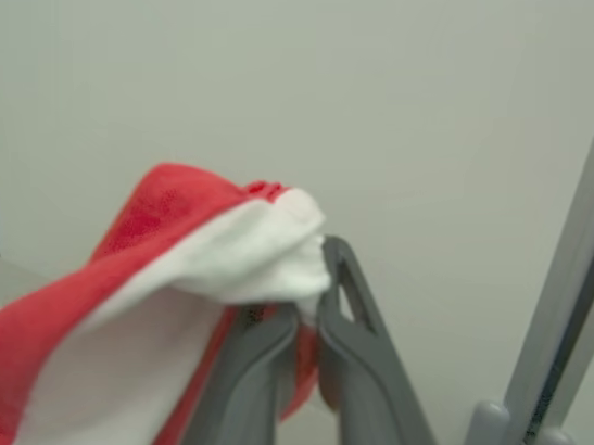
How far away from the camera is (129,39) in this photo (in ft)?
2.361

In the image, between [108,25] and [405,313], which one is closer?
[405,313]

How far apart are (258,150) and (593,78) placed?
37.3 centimetres

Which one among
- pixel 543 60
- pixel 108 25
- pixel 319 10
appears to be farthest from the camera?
pixel 108 25

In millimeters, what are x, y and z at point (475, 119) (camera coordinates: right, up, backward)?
(178, 104, -530)

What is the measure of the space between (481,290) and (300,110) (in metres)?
0.289

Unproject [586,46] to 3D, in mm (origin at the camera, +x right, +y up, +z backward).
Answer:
(258, 158, -465)

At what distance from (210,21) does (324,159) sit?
21.9 centimetres

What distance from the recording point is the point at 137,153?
77.6 centimetres

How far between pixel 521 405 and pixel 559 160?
28.1 cm

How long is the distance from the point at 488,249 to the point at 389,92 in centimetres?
19.7

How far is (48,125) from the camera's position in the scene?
85.9 cm

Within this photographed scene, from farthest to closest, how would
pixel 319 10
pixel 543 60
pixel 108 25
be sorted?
pixel 108 25, pixel 319 10, pixel 543 60

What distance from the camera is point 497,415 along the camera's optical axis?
0.591 metres

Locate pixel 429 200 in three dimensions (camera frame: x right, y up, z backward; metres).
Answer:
(0.143, 0.025, -0.576)

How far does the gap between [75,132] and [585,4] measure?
0.705 metres

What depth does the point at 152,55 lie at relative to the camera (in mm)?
708

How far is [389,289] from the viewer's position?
0.628 metres

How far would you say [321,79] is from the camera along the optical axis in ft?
1.963

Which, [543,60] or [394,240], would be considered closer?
[543,60]

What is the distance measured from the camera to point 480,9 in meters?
0.498

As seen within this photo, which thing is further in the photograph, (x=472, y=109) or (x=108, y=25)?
(x=108, y=25)

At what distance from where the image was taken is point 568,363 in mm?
555
